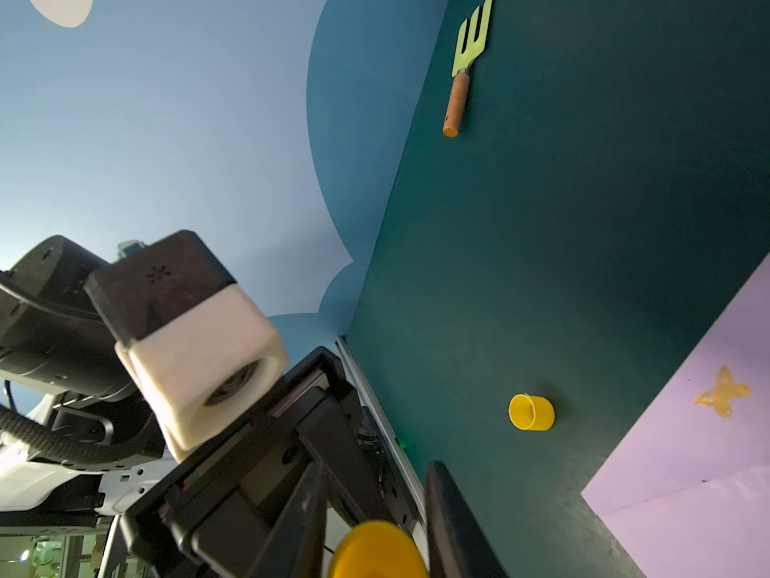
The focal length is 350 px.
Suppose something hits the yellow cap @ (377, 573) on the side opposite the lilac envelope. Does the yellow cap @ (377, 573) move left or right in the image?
Right.
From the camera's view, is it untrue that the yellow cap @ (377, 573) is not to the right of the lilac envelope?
No.
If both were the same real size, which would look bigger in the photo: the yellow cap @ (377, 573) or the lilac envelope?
The yellow cap.
